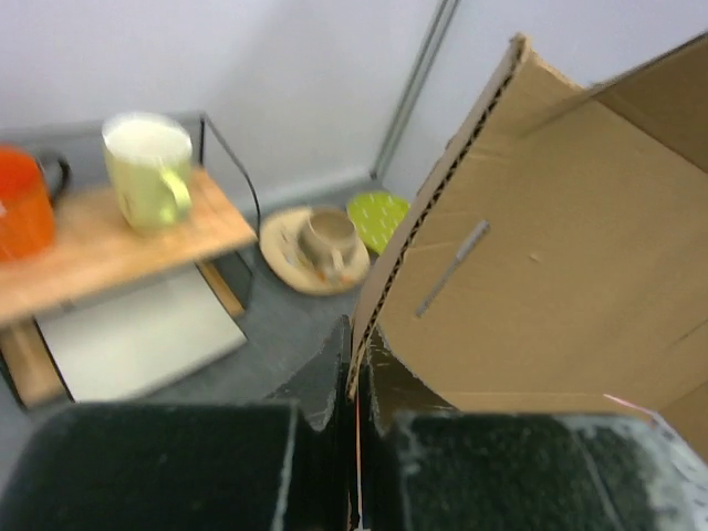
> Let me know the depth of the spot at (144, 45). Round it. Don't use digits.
twenty inches
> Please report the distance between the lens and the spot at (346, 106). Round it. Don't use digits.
thirty-three inches
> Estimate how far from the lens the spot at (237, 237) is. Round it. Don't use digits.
twenty-two inches
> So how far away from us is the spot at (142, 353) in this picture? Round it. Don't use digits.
twenty-two inches
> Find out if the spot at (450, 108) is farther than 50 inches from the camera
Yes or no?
no
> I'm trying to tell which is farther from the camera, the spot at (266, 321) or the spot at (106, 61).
the spot at (266, 321)
